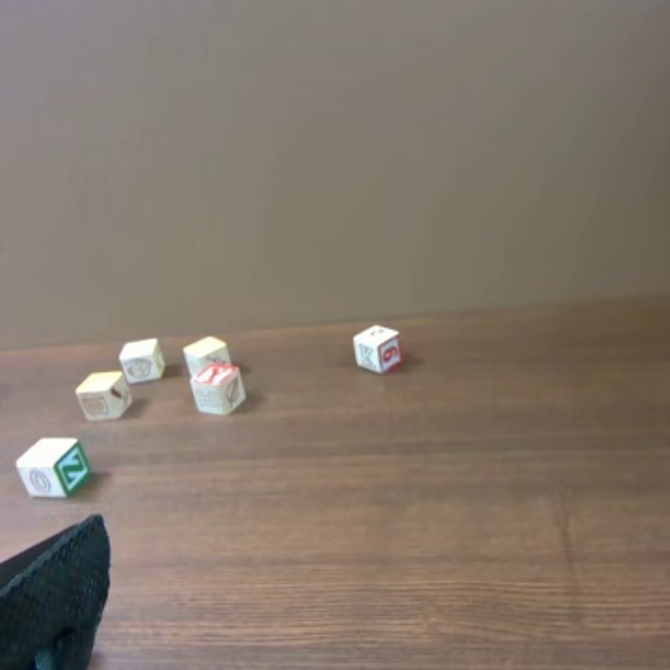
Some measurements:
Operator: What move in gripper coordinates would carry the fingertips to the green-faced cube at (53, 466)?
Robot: Move 9.3 inches to the left, 7.1 inches down and 10.2 inches forward.
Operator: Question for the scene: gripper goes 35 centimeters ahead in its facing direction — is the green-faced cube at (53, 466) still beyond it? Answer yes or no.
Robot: No.
